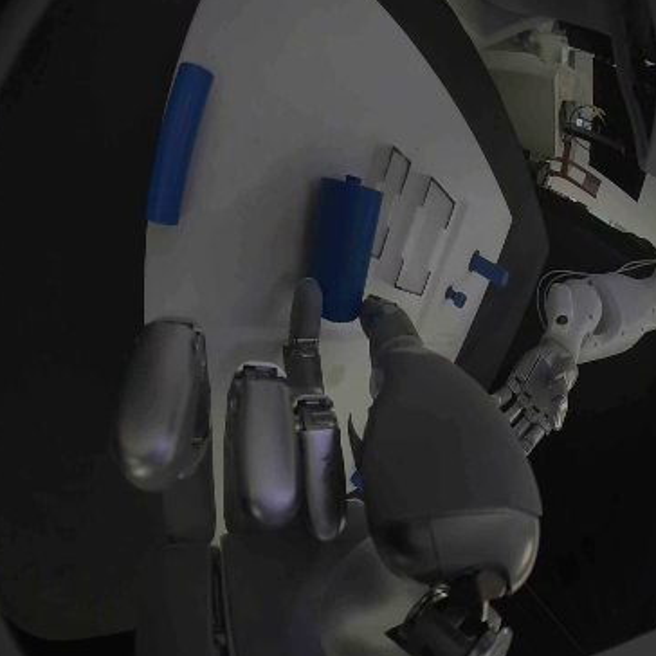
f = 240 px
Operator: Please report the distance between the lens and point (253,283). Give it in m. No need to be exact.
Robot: 0.13 metres.
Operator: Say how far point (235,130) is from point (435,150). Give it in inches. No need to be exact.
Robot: Looks like 6 inches.
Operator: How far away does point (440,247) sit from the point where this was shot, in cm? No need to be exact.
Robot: Looks like 20 centimetres.
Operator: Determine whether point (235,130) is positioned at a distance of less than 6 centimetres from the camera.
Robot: No.
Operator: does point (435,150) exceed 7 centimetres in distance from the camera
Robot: Yes.
